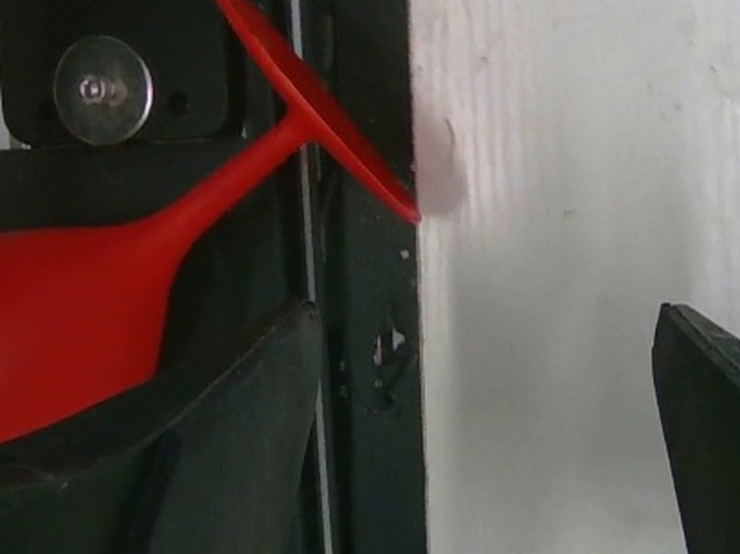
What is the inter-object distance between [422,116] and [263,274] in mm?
65

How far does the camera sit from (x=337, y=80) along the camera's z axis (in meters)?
0.220

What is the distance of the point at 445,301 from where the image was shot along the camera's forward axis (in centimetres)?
21.7

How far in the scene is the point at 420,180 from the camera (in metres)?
0.213

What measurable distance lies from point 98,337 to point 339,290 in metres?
0.063

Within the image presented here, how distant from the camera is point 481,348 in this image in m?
0.216

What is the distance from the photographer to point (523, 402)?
0.214 meters

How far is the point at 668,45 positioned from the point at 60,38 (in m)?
0.167

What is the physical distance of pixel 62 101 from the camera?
0.232 meters

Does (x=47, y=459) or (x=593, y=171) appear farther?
(x=593, y=171)

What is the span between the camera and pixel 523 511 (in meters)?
0.220

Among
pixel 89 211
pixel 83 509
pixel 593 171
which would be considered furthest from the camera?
pixel 89 211

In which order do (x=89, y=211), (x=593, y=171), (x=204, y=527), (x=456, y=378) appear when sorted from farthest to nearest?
(x=89, y=211) > (x=456, y=378) > (x=593, y=171) > (x=204, y=527)

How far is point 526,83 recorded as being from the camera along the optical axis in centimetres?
20.0

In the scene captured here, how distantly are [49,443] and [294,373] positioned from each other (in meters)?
0.049

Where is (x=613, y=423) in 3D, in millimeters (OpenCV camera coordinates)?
(66, 40, 208)

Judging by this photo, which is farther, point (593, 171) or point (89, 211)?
point (89, 211)

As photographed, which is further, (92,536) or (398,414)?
(398,414)

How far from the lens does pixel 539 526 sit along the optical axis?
0.219 m

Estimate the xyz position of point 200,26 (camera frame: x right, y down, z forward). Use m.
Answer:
(-0.045, -0.068, 0.217)

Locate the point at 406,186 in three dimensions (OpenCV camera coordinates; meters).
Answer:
(0.011, -0.025, 0.216)

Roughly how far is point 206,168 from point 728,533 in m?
0.172
